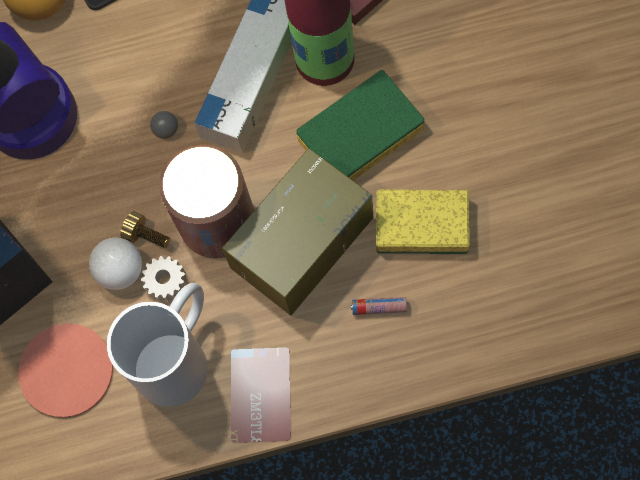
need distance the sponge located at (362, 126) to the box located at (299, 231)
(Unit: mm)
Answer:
136
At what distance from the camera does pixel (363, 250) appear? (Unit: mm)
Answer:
1190
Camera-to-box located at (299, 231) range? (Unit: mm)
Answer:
1132
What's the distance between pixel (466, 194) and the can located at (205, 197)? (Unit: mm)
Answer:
248
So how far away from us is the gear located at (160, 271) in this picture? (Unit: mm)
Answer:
1181
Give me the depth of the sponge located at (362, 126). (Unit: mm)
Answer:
1203
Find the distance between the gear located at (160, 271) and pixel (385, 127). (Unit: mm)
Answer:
252
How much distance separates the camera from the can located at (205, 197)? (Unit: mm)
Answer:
1099
